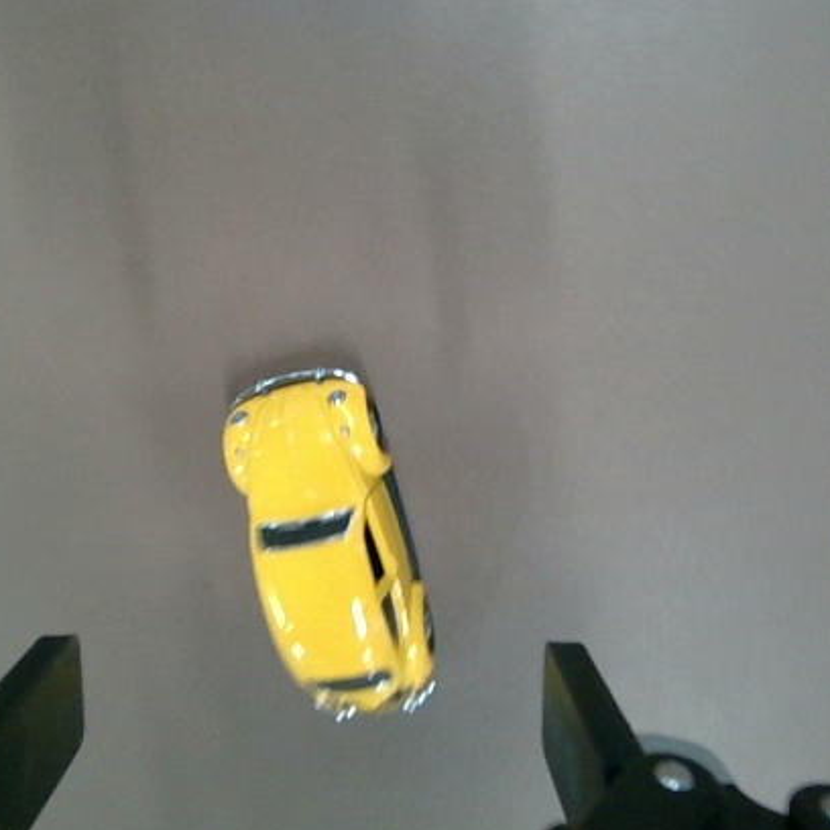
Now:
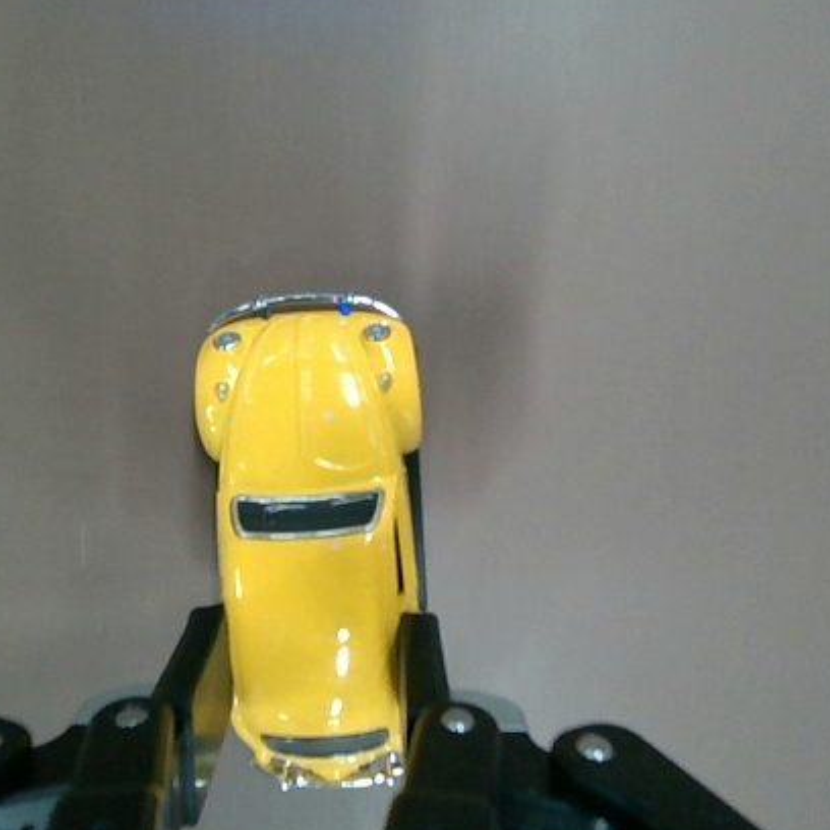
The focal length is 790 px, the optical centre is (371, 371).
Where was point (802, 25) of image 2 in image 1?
[727, 611]
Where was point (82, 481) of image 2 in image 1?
out of view
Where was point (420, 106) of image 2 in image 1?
[474, 696]
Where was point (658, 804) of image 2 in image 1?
on the gripper
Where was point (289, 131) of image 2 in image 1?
[396, 719]
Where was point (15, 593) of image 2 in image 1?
out of view
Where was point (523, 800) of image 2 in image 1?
on the gripper
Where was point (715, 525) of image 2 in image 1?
out of view
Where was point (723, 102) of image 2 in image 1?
[680, 666]
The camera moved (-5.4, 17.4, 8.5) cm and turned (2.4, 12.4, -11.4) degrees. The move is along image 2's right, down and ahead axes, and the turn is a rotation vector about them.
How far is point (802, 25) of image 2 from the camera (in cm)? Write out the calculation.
In image 1: (727, 611)
Lens distortion: small
With the camera's turn undone = (727, 611) rotated by (-2.4, -12.4, 11.4) degrees = (488, 678)
Parallax in y = 678 - 25 = 653 px
Pixels from centre = 678 - 371 = 307 px
Depth = (focal length * move down - pixels from centre * move ahead) / parallax = (790 * 17.4 - 307 * 8.5) / 653 = (13746 - 2609.5) / 653 = 11136.5 / 653 = 17.1 cm
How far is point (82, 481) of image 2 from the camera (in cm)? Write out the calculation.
In image 1: out of view, so can't triangulate
Depth ≈ 17.8 cm
